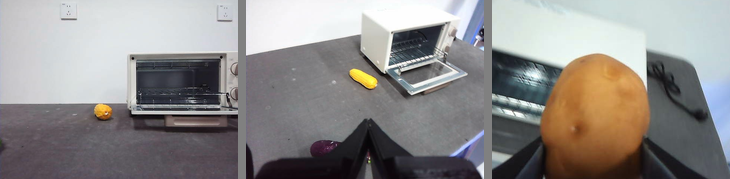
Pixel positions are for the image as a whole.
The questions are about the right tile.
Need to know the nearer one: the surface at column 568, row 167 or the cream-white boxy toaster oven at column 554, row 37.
surface at column 568, row 167
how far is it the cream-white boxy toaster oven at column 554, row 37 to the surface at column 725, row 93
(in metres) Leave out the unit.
0.933
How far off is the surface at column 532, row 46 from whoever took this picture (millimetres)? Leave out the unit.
449
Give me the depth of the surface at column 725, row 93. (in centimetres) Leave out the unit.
115.4
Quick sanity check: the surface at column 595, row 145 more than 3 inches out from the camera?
yes
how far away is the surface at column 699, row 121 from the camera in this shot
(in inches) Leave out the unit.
30.3
